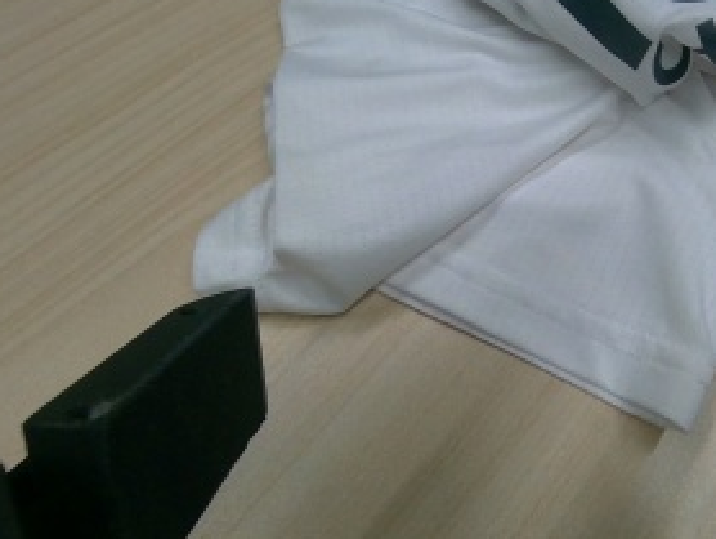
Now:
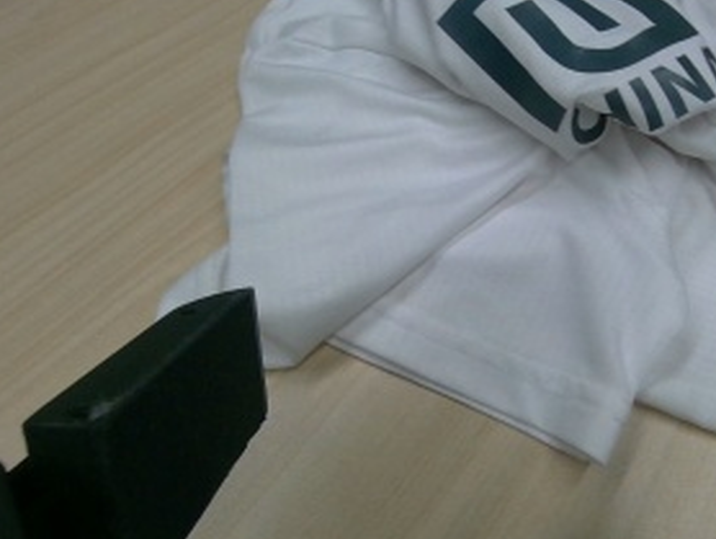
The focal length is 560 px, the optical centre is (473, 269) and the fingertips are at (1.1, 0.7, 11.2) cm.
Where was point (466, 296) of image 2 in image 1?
[531, 245]
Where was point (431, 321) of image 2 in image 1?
[491, 270]
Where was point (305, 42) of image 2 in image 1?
out of view
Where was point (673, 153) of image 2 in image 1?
out of view
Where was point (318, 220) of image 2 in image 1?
[370, 156]
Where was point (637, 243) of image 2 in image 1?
out of view
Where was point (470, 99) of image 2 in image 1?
[536, 34]
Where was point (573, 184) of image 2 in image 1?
[645, 132]
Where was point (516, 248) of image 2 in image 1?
[586, 196]
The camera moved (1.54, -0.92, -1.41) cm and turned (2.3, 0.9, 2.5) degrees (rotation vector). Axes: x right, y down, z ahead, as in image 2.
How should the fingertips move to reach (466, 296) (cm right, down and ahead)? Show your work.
Same point in image 1: (531, 245)
Lens distortion: small
Without the rotation = (531, 245) rotated by (-2.3, -0.9, -2.5) degrees = (521, 265)
Disparity in x = 521 - 466 = 55 px
Pixels from centre = 521 - 473 = 48 px
Depth = (focal length × move right - pixels from centre × move ahead) / disparity = (560 × 1.54 - 48 × (-1.41)) / 55 = (862.4 - (-67.68)) / 55 = 930.08 / 55 = 16.9 cm
Right of the camera = (x - centre x) × depth / focal length = (466 - 473) × 16.9 / 560 = -0.2 cm
Down from the camera = (y - centre y) × depth / focal length = (296 - 269) × 16.9 / 560 = 0.8 cm
Offset = (right, down, depth) - fingertips = (-0.2, 0.8, 16.9) - (1.1, 0.7, 11.2) = (-1.3, 0.1, 5.7) cm
Between the fingers? no
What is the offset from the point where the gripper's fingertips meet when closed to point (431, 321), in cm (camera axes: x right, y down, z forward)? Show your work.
Same point in image 1: (491, 270)
Lens distortion: small
Without the rotation = (491, 270) rotated by (-2.3, -0.9, -2.5) degrees = (483, 292)
Disparity in x = 483 - 431 = 52 px
Pixels from centre = 483 - 473 = 10 px
Depth = (focal length × move right - pixels from centre × move ahead) / disparity = (560 × 1.54 - 10 × (-1.41)) / 52 = (862.4 - (-14.1)) / 52 = 876.5 / 52 = 16.9 cm
Right of the camera = (x - centre x) × depth / focal length = (431 - 473) × 16.9 / 560 = -1.3 cm
Down from the camera = (y - centre y) × depth / focal length = (321 - 269) × 16.9 / 560 = 1.6 cm
Offset = (right, down, depth) - fingertips = (-1.3, 1.6, 16.9) - (1.1, 0.7, 11.2) = (-2.4, 0.9, 5.7) cm
Between the fingers? no
